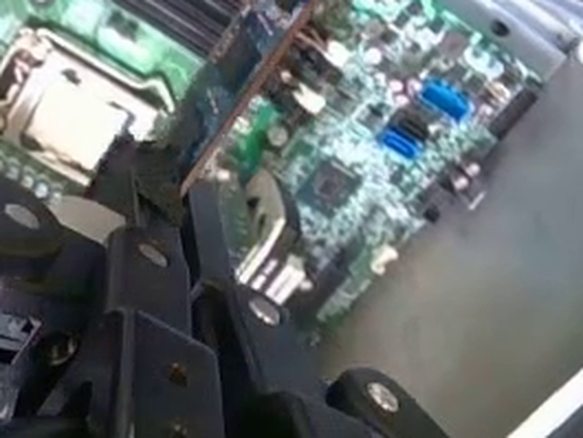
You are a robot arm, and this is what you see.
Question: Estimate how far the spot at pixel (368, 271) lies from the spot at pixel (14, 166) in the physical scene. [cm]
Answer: 16.8 cm

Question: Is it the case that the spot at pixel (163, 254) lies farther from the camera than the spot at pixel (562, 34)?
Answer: No

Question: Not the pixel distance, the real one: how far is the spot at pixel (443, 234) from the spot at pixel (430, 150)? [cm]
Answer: 3.7 cm

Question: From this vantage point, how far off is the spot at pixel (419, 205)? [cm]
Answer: 40.1 cm

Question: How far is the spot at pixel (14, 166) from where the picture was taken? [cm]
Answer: 36.0 cm

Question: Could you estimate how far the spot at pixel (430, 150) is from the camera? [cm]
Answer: 39.0 cm

